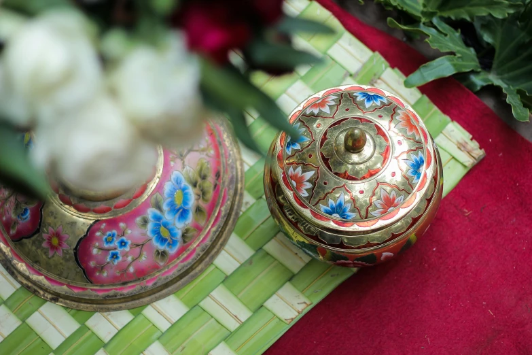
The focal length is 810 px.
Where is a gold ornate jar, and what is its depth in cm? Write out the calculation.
Position in the image: (354, 177)
Opposite edges: (338, 264), (370, 87)
Size in pixels = sqrt((370 - 338)^2 + (264 - 87)^2) = 180 px
Physical size: about 13.9 cm
Depth = focal length * physical size / size in pixels = 810 * 13.9 / 180 = 62.5 cm
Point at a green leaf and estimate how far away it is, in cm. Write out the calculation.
Position in the image: (242, 94)
Opposite edges: (202, 69), (298, 133)
Size in pixels = sqrt((298 - 202)^2 + (133 - 69)^2) = 115 px
Physical size: about 6.2 cm
Depth = focal length * physical size / size in pixels = 810 * 6.2 / 115 = 43.7 cm
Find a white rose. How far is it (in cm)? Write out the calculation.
Position in the image: (95, 147)
Opposite edges: (35, 135), (155, 160)
Size in pixels = sqrt((155 - 35)^2 + (160 - 135)^2) = 123 px
Physical size: about 6.3 cm
Depth = focal length * physical size / size in pixels = 810 * 6.3 / 123 = 41.5 cm
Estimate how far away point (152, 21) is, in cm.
43.0
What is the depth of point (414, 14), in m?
0.775
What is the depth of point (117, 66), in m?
0.424
